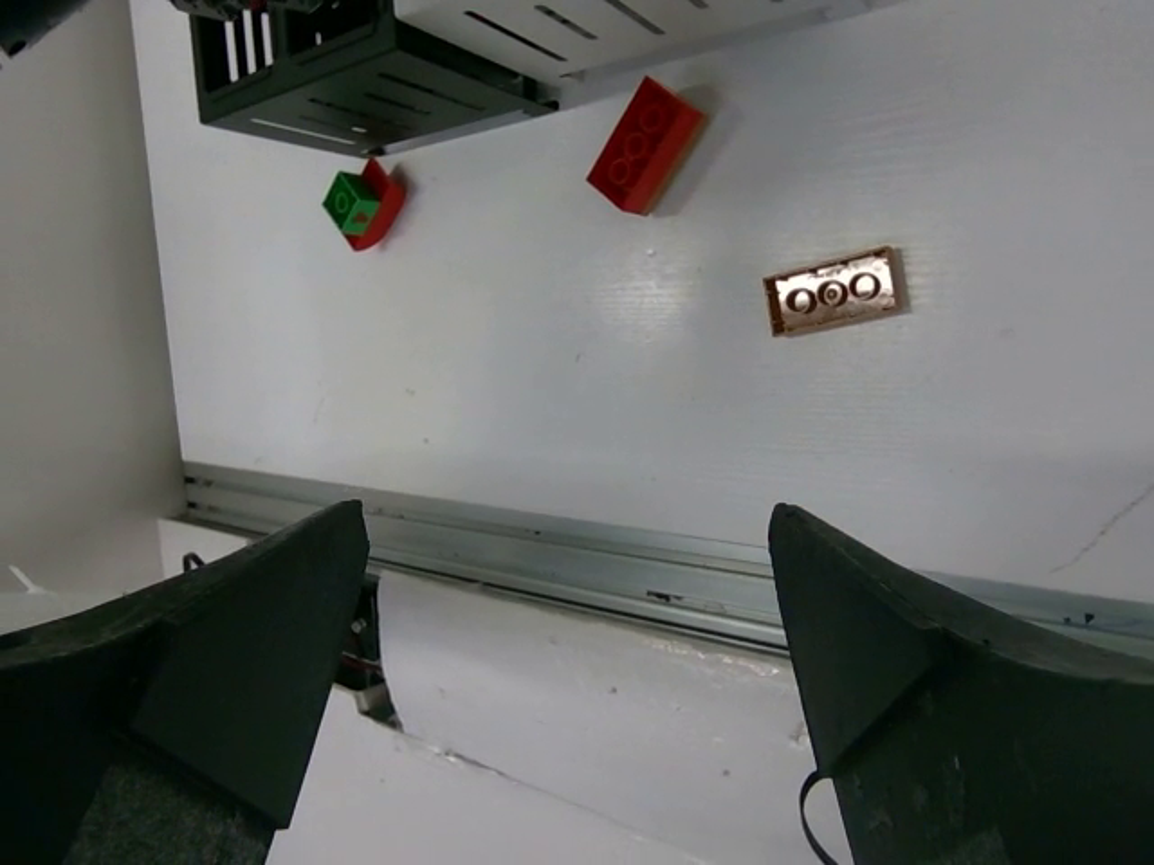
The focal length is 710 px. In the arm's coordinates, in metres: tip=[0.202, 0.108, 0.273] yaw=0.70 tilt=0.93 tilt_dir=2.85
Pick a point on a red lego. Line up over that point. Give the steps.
Red lego: pixel (659, 127)
Going straight down, the gripper lands at: (885, 411)
Offset right in the image ≈ -0.112 m
Offset up in the image ≈ 0.147 m
Image right, in the arm's axes = (cos(yaw), sin(yaw)) = (cos(0.70), sin(0.70)) = (0.765, 0.644)
Image up, in the arm's axes = (-sin(yaw), cos(yaw)) = (-0.644, 0.765)
Move = offset right × image right + offset up × image up = -0.112 × (0.765, 0.644) + 0.147 × (-0.644, 0.765) = (-0.180, 0.040) m
New position = tip + move = (0.202, 0.108) + (-0.180, 0.040) = (0.022, 0.148) m
Length of the move = √((-0.180)² + 0.040²) = 0.184 m
Lined up before the move (within 0.02 m)? 0.184 ≥ 0.02, so no
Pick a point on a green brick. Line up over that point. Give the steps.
Green brick: pixel (350, 202)
Going straight down, the gripper lands at: (885, 411)
Offset right in the image ≈ -0.359 m
Offset up in the image ≈ 0.130 m
Image right, in the arm's axes = (cos(yaw), sin(yaw)) = (cos(0.70), sin(0.70)) = (0.765, 0.644)
Image up, in the arm's axes = (-sin(yaw), cos(yaw)) = (-0.644, 0.765)
Move = offset right × image right + offset up × image up = -0.359 × (0.765, 0.644) + 0.130 × (-0.644, 0.765) = (-0.358, -0.132) m
New position = tip + move = (0.202, 0.108) + (-0.358, -0.132) = (-0.156, -0.024) m
Length of the move = √((-0.358)² + (-0.132)²) = 0.382 m
Lined up before the move (within 0.02 m)? 0.382 ≥ 0.02, so no
